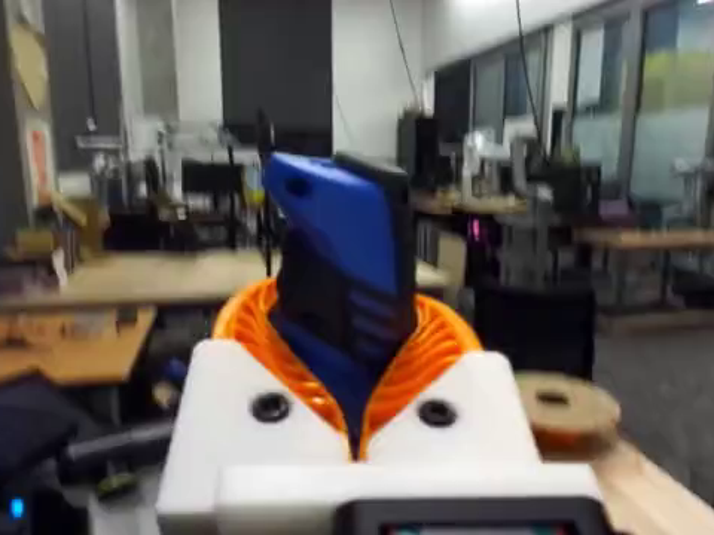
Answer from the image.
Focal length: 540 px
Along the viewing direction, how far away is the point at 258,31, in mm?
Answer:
Maybe 4612 millimeters.
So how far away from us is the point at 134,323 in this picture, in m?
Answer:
The depth is 1.552 meters.
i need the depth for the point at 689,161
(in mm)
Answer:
I'd say 4220 millimeters.
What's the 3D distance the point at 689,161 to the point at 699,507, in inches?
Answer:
Best guess: 167.4 inches.
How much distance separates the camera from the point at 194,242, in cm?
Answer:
Close to 255.0 centimeters.
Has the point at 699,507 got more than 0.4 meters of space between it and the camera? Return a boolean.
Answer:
true
